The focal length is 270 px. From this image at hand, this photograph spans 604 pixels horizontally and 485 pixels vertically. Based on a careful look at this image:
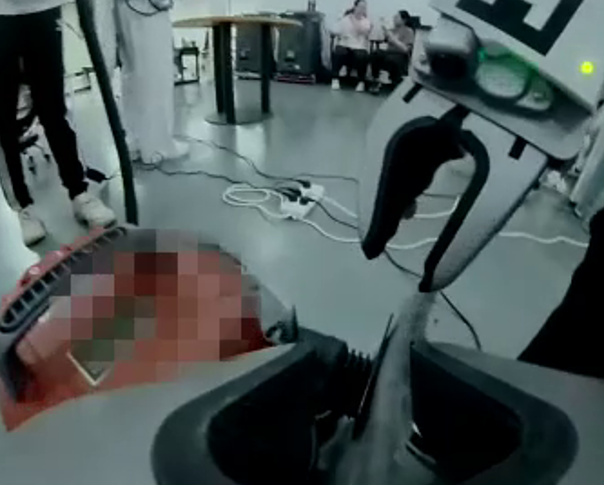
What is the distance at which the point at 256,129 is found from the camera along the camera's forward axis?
1.957 metres

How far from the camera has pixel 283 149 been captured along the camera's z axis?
1.620 m

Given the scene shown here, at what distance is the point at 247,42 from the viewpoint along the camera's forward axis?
12.957 feet

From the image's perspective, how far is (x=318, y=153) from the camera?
1.566 metres

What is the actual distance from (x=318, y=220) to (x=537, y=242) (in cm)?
92.6

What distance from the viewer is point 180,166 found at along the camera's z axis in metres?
1.482

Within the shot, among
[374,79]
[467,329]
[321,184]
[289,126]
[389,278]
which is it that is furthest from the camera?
[374,79]

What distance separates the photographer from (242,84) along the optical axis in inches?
149.19

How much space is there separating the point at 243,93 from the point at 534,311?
3.591 meters

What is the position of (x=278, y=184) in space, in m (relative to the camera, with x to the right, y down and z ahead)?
(-0.114, -0.269, 1.273)

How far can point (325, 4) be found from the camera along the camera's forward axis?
3496mm

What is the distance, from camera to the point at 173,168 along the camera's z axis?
4.793 feet

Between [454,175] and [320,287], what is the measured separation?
1079 millimetres

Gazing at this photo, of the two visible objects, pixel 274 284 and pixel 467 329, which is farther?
pixel 274 284

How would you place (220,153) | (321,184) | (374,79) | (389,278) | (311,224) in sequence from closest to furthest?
1. (389,278)
2. (311,224)
3. (321,184)
4. (220,153)
5. (374,79)

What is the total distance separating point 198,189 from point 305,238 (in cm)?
62.0

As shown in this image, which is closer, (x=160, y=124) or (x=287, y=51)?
(x=160, y=124)

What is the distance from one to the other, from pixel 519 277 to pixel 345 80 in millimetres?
4039

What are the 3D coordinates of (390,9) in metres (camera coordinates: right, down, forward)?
(1.183, -3.545, 3.156)

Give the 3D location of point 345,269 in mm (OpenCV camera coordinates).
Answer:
(133, 86, 847)

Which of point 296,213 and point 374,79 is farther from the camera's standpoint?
point 374,79

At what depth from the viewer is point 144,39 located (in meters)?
1.164

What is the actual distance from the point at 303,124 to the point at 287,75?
2571 millimetres
